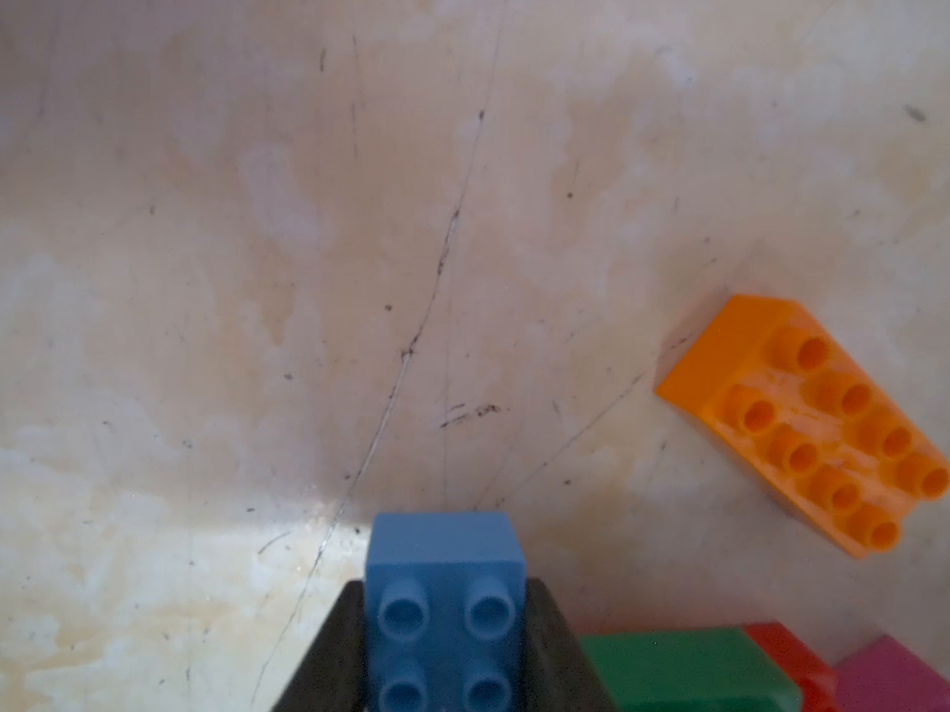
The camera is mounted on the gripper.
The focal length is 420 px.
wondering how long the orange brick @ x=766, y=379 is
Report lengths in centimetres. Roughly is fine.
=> It's 7cm long.
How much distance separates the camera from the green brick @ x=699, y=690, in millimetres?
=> I'd say 102mm.
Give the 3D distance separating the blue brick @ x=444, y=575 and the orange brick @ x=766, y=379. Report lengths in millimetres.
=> 83mm
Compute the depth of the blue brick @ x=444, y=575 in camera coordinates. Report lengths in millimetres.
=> Its depth is about 84mm.
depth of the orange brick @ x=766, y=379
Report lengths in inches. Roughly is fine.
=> It's about 4in away.
